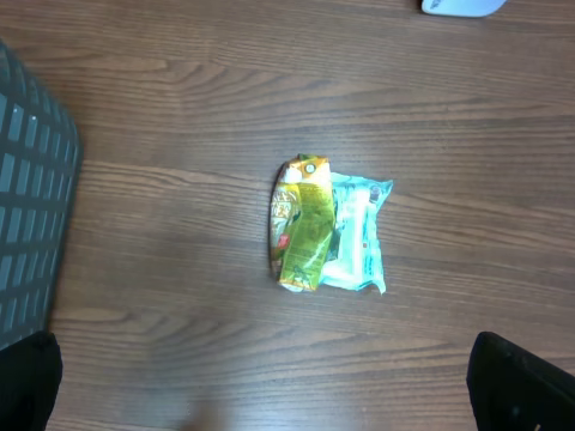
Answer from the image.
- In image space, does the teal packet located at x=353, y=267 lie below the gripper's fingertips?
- No
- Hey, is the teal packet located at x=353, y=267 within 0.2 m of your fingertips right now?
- No
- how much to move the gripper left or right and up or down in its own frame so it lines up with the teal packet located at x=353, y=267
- 0.099 m right and 0.151 m down
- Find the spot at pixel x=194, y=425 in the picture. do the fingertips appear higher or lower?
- Higher
